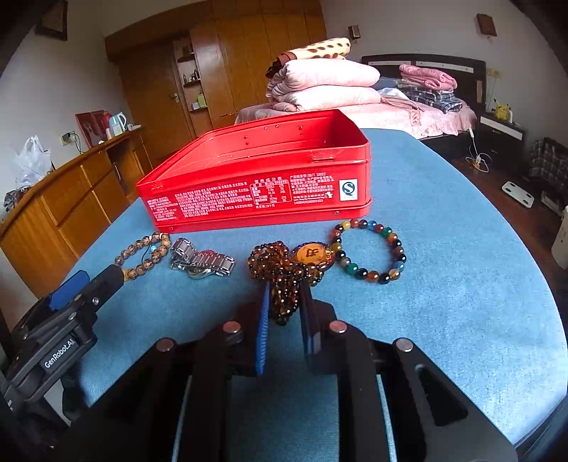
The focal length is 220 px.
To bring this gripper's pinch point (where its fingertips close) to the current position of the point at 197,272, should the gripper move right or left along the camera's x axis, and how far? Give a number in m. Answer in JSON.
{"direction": "left", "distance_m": 0.073}

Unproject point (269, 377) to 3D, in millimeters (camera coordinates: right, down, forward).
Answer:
(-8, 79, 101)

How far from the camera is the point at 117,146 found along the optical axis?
4.477 ft

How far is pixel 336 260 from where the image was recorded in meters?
0.158

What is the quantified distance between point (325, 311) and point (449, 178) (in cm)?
26.8

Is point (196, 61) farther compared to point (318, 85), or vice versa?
point (196, 61)

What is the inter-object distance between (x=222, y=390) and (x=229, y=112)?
359.2 centimetres

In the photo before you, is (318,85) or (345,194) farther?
(318,85)

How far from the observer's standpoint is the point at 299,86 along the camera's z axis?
994 millimetres

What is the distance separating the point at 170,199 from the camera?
0.202m

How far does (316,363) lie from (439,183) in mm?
261

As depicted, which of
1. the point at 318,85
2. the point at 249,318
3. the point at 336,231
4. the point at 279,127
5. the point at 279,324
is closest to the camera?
the point at 249,318

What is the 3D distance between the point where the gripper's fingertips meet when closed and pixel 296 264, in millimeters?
20

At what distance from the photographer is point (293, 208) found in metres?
0.195

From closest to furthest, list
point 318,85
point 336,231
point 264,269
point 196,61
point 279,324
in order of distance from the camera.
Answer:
1. point 279,324
2. point 264,269
3. point 336,231
4. point 318,85
5. point 196,61

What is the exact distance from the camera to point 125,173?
58.13 inches

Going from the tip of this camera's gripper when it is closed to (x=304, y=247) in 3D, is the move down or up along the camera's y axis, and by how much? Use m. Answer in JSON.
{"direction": "up", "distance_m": 0.027}

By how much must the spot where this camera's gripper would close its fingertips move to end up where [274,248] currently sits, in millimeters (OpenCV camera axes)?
(-8, -26, 21)

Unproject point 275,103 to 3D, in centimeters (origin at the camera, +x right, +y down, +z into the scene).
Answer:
(-6.2, -87.0, 128.4)

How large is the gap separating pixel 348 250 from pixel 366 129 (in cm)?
39.1

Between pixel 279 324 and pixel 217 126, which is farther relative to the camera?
pixel 217 126

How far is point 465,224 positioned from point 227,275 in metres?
0.225

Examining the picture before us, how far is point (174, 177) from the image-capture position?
185 millimetres

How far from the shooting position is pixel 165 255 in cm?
20.3

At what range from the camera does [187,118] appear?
3.078 meters

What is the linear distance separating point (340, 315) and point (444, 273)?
0.084 m

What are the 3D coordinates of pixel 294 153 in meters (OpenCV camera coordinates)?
(0.007, -0.062, 0.162)
